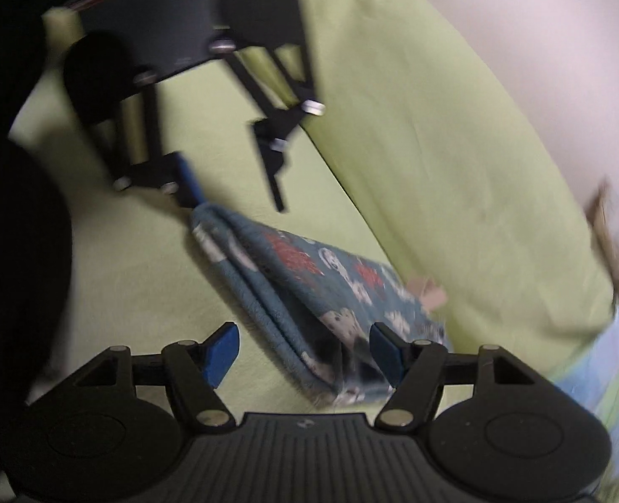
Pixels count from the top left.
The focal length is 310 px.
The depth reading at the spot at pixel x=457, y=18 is 65.4 cm.
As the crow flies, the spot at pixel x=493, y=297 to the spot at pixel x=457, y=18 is 79.3 cm.
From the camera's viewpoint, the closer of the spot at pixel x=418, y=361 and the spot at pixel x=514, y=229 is the spot at pixel x=418, y=361.
